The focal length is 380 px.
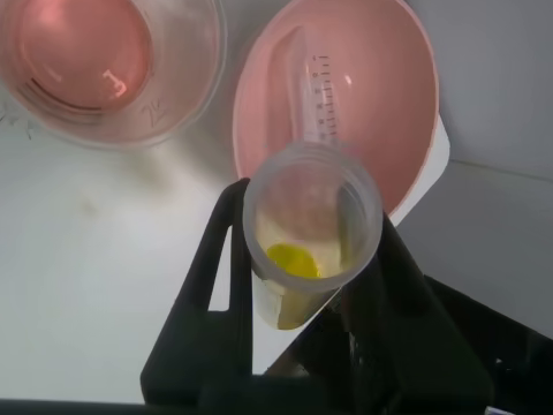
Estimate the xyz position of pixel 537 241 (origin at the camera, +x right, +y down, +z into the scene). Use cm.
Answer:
(29.2, 3.8, 42.4)

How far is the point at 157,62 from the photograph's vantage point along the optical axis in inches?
8.74

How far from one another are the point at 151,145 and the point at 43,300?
0.118 metres

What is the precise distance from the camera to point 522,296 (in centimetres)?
55.6

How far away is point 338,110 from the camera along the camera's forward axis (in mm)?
275

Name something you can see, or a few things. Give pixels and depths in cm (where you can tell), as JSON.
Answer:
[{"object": "empty graduated tube", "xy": [319, 98], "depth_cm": 25.3}, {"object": "yellow tube", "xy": [308, 236]}, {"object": "beaker", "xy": [95, 63]}, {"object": "bowl", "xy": [406, 92], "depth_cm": 25.8}]

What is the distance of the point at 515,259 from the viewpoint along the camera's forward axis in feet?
1.600

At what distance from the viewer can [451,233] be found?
22.22 inches

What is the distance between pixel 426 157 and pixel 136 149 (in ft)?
0.629

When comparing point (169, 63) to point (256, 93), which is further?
point (256, 93)

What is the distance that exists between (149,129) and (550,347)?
831 millimetres

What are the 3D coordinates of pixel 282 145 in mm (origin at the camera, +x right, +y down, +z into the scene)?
(4, -44, 267)

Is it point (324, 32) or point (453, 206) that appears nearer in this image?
point (324, 32)

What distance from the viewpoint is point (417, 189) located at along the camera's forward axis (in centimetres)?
38.3

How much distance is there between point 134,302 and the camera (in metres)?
0.259

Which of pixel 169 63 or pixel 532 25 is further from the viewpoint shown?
pixel 532 25

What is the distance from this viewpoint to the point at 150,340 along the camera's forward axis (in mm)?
274

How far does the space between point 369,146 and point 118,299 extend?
8.28 inches
